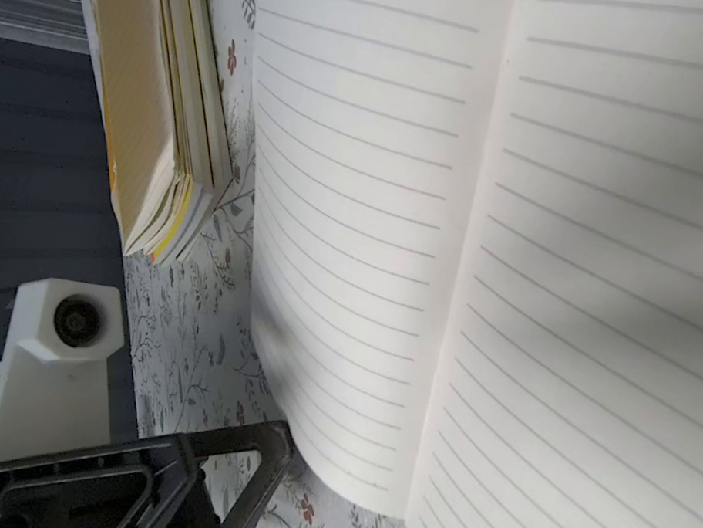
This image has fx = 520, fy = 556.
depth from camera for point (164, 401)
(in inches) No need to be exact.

23 in

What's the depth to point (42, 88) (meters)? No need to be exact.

0.80 m

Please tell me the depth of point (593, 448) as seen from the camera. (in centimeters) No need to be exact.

11 cm

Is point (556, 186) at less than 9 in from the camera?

Yes

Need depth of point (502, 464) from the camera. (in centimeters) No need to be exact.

13 cm

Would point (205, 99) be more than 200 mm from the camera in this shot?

Yes

